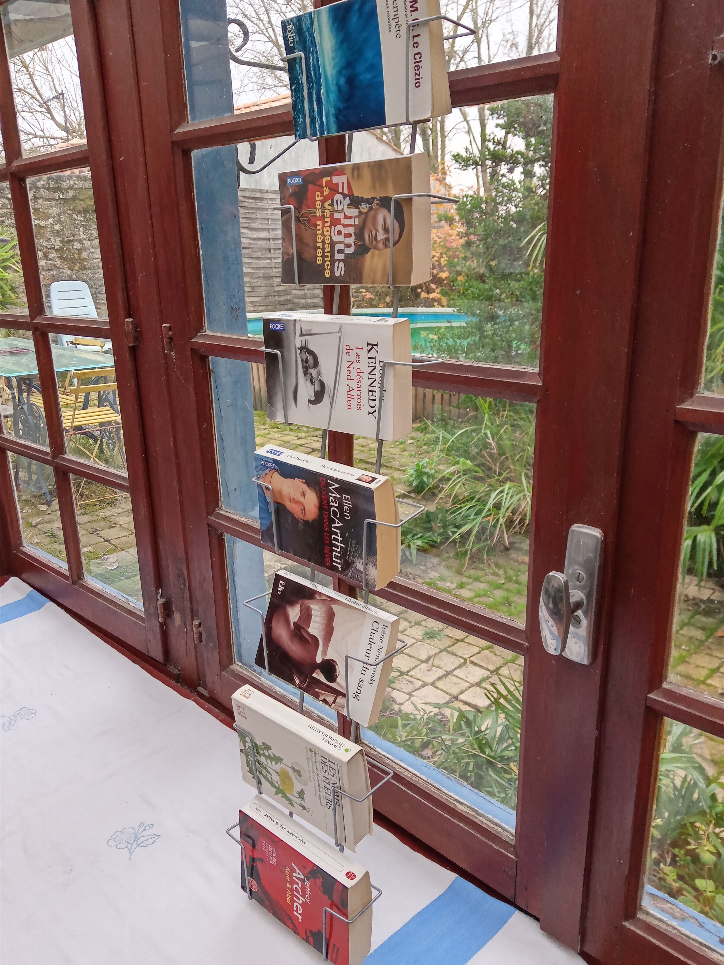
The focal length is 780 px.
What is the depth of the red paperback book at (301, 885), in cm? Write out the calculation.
Opposite edges: (227, 834), (372, 905)
Actual span ≈ 18.3 cm
Span in the image = √((372 − 227)² + (905 − 834)²) = 161 px
Distance = focal length × actual span ÷ span in the image = 780 × 18.3 ÷ 161 = 88.7 cm
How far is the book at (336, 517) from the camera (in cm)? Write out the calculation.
Opposite edges: (259, 517), (400, 517)
Actual span ≈ 14.8 cm
Span in the image = 400 − 259 = 141 px
Distance = focal length × actual span ÷ span in the image = 780 × 14.8 ÷ 141 = 81.9 cm
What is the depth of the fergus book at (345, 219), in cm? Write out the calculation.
Opposite edges: (281, 219), (430, 219)
Actual span ≈ 14.5 cm
Span in the image = 430 − 281 = 149 px
Distance = focal length × actual span ÷ span in the image = 780 × 14.5 ÷ 149 = 75.9 cm
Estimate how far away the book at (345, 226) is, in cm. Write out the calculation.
Opposite edges: (281, 219), (430, 219)
Actual span ≈ 14.5 cm
Span in the image = 430 − 281 = 149 px
Distance = focal length × actual span ÷ span in the image = 780 × 14.5 ÷ 149 = 75.9 cm
